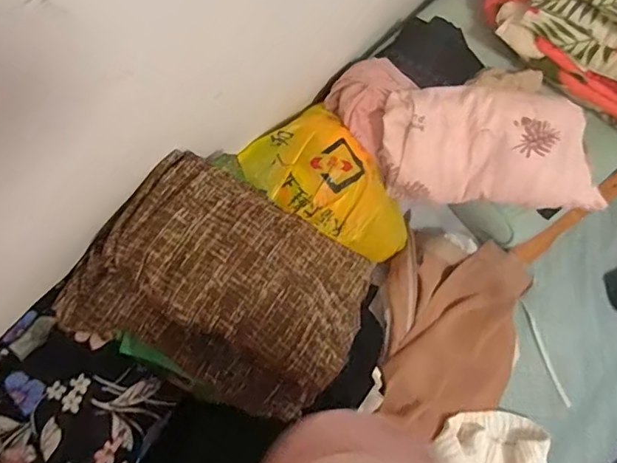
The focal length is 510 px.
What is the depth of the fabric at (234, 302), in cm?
46.4
